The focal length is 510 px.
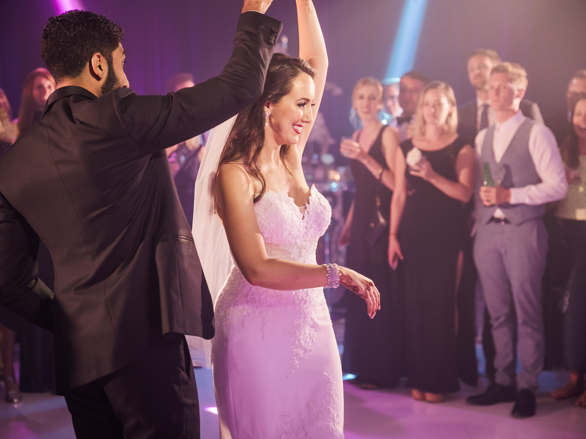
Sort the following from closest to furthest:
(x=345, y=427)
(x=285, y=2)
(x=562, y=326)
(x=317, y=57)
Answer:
1. (x=317, y=57)
2. (x=345, y=427)
3. (x=562, y=326)
4. (x=285, y=2)

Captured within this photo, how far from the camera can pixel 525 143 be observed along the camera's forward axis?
3.37 metres

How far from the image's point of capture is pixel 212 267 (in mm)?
2039

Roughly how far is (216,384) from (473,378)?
8.53 feet

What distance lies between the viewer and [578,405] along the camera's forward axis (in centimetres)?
333

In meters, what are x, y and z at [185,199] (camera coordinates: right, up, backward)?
(-0.87, 0.16, -4.15)

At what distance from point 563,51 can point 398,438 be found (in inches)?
111

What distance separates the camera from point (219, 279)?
6.75 feet

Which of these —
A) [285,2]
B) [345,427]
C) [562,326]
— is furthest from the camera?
[285,2]

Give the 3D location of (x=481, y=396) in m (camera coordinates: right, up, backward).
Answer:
(1.24, -1.17, -3.42)

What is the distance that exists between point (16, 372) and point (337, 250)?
300 centimetres

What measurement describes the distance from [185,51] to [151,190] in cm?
346

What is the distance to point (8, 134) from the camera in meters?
3.84

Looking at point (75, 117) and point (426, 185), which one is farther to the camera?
point (426, 185)

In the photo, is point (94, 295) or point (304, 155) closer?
point (94, 295)

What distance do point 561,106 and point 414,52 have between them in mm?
1121

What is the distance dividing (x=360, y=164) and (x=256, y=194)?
222 cm

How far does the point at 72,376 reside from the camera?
1177 mm

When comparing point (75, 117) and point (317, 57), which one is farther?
point (317, 57)

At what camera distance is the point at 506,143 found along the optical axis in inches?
135

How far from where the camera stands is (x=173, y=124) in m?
1.07

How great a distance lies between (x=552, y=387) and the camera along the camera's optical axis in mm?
3704

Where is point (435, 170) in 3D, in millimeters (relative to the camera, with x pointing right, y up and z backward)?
(980, 336, -3576)
